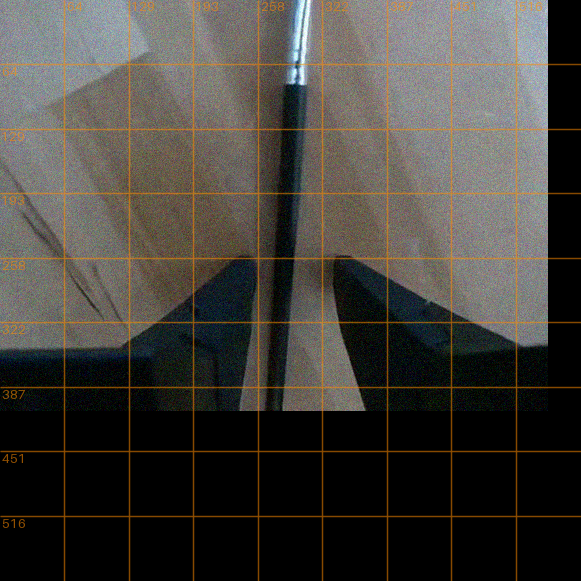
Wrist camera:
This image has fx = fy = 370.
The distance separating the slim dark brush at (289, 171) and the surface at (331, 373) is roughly 63 mm.
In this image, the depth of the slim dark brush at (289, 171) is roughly 99 mm.
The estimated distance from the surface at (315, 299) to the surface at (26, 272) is 84 mm.
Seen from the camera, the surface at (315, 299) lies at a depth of 108 mm.
